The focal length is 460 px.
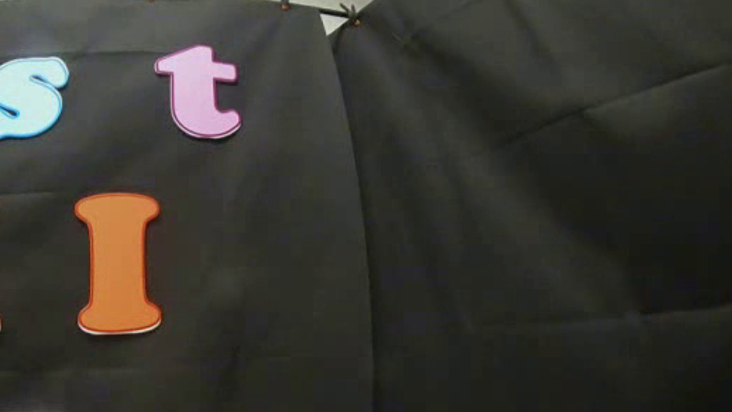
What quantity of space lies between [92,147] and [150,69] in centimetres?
26.2

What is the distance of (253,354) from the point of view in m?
0.82

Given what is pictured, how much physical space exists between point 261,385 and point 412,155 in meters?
0.67

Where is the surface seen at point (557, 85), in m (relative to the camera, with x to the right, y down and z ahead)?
(0.392, -0.274, 0.807)

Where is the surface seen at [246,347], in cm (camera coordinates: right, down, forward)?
(-22.7, 31.5, 81.9)

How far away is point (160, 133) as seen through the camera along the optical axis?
861 mm

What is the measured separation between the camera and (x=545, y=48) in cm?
83.0

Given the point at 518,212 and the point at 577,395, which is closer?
the point at 577,395

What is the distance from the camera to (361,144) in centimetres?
116.3

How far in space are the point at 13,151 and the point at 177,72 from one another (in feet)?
1.35

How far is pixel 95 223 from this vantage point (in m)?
0.73

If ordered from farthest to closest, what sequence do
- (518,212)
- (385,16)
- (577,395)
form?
(385,16) → (518,212) → (577,395)

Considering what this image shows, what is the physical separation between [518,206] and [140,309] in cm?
74.8

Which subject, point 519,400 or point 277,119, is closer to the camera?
point 519,400

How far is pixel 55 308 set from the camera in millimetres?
641

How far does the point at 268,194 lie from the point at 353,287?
29.5cm

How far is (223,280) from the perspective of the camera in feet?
2.75

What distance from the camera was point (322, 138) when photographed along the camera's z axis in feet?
3.55

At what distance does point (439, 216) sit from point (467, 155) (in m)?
0.16

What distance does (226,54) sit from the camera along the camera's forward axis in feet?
3.35

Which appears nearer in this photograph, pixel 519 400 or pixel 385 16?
pixel 519 400

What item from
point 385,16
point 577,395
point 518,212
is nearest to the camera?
point 577,395

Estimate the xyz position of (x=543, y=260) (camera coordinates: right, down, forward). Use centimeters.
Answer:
(33.2, 9.2, 78.2)
